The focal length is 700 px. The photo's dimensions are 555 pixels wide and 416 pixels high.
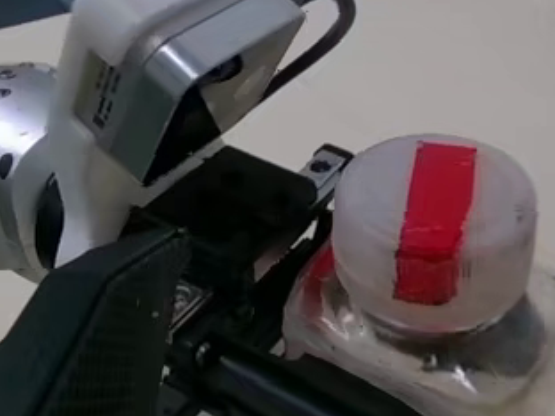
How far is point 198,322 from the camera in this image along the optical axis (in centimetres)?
17.4

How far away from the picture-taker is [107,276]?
0.079m

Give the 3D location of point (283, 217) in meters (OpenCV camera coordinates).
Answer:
(0.002, 0.002, 0.190)

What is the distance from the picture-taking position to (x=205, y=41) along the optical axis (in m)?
0.143

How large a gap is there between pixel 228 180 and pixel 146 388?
0.124 meters

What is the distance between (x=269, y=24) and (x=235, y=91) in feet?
0.066

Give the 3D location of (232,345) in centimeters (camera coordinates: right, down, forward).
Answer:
(-1.0, 3.2, 16.7)

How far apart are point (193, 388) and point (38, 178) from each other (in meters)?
0.091

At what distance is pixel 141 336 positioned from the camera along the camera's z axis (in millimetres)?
85

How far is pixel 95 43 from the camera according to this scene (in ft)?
0.470

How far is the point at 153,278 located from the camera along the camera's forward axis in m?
0.091

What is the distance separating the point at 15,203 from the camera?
0.223 metres

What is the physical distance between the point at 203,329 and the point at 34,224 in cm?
8.5

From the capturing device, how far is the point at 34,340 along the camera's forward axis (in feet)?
0.228

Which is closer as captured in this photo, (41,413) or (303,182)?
(41,413)

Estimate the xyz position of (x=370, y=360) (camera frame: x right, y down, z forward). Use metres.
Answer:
(0.020, 0.032, 0.147)

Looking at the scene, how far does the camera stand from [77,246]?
0.203 meters
